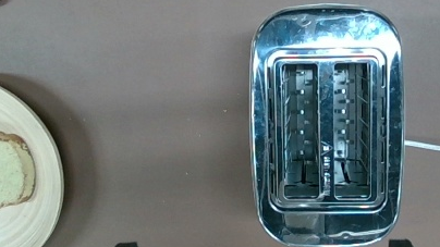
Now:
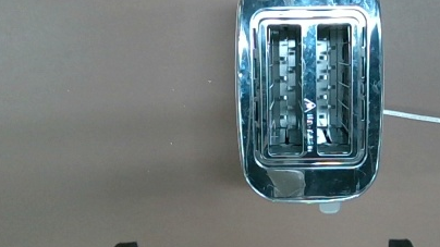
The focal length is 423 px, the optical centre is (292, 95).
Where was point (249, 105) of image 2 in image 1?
[264, 147]
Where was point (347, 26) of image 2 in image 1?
[366, 64]
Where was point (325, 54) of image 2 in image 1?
[343, 86]
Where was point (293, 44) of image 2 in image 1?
[310, 76]
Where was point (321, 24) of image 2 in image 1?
[339, 63]
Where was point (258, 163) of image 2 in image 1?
[273, 207]
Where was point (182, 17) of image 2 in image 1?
[197, 46]
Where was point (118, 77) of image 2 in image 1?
[133, 106]
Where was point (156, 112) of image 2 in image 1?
[171, 142]
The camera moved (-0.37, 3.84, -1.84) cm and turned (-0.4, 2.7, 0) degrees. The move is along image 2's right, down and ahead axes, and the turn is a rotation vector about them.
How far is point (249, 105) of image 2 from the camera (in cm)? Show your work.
In image 1: (264, 147)
Lens distortion: small
Corrected for the turn = (264, 147) rotated by (0.4, -2.7, 0) degrees = (244, 144)
Parallax in y = 144 - 105 = 39 px
Pixels from centre = 144 - 95 = 49 px
Depth = (focal length · move down - pixels from centre · move ahead) / parallax = (423 · 3.84 - 49 · (-1.84)) / 39 = (1624.32 - (-90.16)) / 39 = 1714.48 / 39 = 44.0 cm
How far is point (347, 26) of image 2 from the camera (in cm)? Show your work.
In image 1: (366, 64)
Lens distortion: small
Corrected for the turn = (366, 64) rotated by (0.4, -2.7, 0) degrees = (346, 61)
Parallax in y = 61 - 26 = 35 px
Pixels from centre = 61 - 95 = -34 px
Depth = (focal length · move down - pixels from centre · move ahead) / parallax = (423 · 3.84 - (-34) · (-1.84)) / 35 = (1624.32 - 62.56) / 35 = 1561.76 / 35 = 44.6 cm
